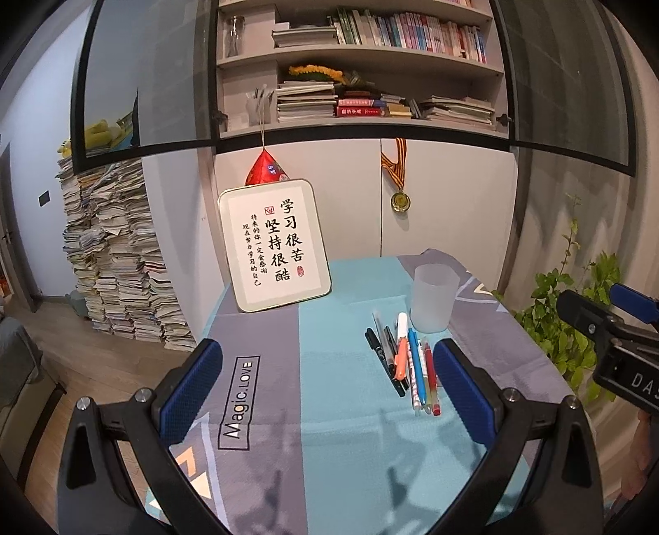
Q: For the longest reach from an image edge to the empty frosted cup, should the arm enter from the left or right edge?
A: left
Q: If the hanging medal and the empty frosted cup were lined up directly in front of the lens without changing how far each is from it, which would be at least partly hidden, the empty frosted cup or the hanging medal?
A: the hanging medal
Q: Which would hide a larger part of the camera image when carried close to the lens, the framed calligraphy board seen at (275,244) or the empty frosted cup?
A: the framed calligraphy board
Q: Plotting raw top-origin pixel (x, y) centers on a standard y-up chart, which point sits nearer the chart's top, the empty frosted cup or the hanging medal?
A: the empty frosted cup
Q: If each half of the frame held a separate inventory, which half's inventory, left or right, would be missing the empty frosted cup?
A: left
